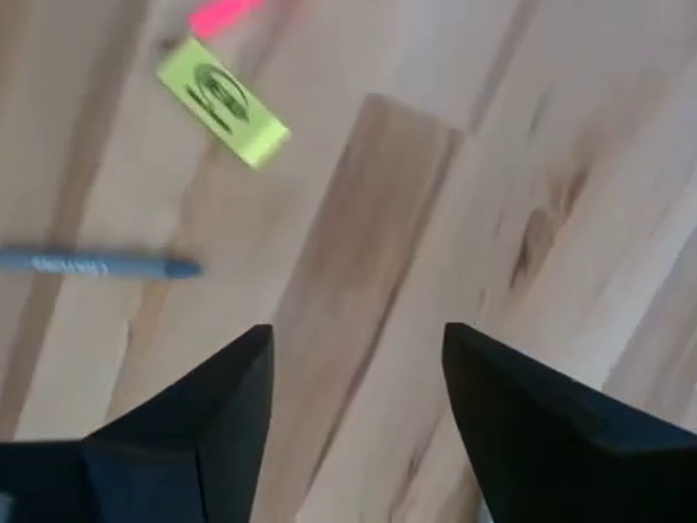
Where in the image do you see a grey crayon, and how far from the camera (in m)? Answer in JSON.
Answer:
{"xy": [93, 263], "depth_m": 0.186}

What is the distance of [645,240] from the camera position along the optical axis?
182 mm

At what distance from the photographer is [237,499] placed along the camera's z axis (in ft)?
0.25

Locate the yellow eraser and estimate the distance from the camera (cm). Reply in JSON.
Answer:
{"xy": [221, 99], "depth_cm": 17.0}

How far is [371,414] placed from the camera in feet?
0.64

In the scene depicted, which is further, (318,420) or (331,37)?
(318,420)

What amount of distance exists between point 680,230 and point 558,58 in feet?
0.26

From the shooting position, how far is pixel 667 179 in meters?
0.18

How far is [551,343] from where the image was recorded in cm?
18.9

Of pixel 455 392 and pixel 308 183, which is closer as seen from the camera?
pixel 455 392

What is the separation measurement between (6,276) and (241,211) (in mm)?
105

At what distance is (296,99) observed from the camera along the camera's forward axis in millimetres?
174

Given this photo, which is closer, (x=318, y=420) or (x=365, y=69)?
(x=365, y=69)

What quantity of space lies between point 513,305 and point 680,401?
77 millimetres

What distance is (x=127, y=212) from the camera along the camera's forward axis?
0.18 meters

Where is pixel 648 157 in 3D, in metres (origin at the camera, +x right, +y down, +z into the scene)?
(0.108, -0.038, 0.177)

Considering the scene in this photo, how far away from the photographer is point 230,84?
17.0cm

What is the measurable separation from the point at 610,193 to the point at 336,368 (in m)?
0.12

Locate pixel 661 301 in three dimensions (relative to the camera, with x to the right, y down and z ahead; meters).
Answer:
(0.119, 0.015, 0.186)
